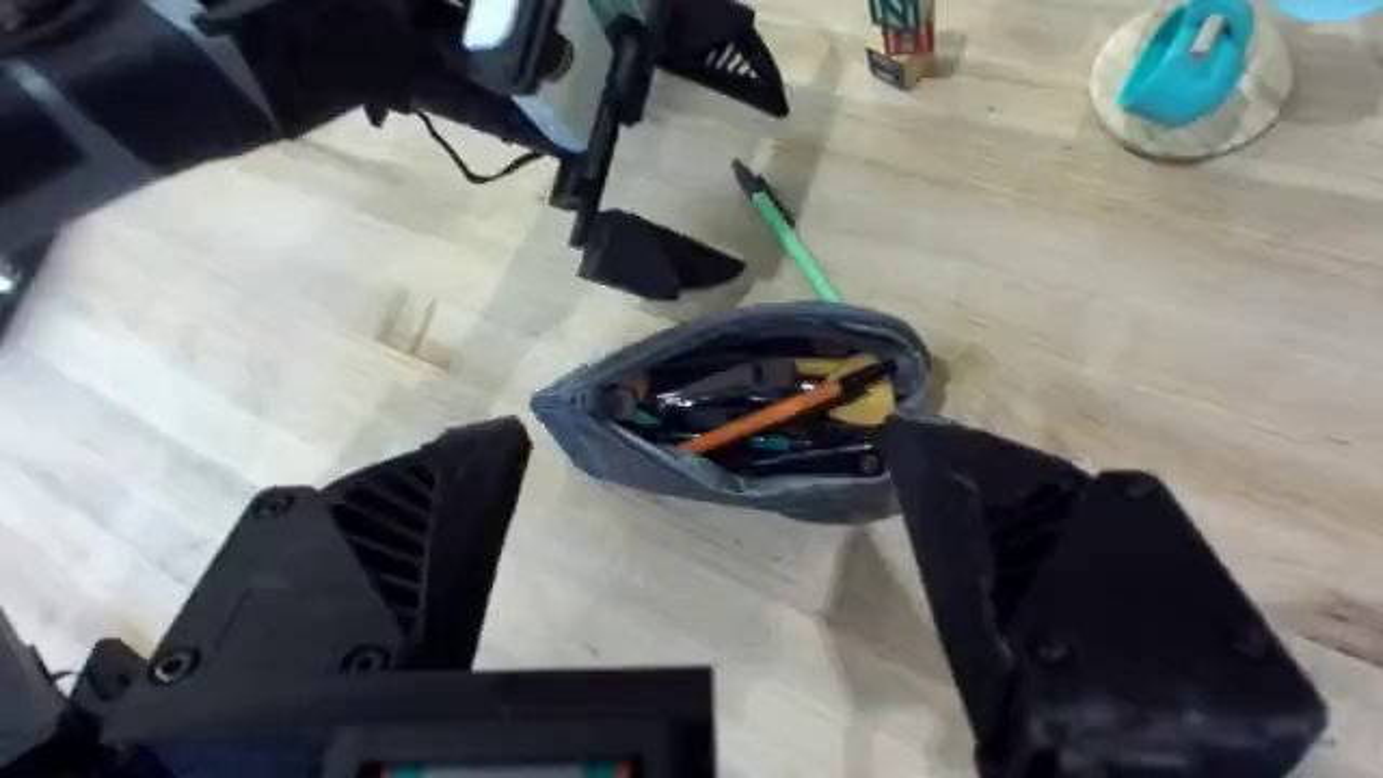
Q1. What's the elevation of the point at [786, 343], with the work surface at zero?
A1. 4.3 cm.

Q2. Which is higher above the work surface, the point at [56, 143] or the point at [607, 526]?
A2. The point at [56, 143].

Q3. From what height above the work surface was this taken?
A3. 46.3 cm.

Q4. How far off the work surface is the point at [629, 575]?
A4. 0.0 cm.

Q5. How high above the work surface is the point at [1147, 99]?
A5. 6.8 cm.

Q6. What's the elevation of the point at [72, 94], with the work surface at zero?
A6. 29.0 cm.

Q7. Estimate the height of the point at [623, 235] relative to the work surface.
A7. 9.5 cm.

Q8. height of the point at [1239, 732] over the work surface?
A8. 37.1 cm.

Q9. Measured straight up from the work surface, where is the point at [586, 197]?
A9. 11.5 cm.

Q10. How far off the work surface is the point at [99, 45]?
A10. 29.1 cm.

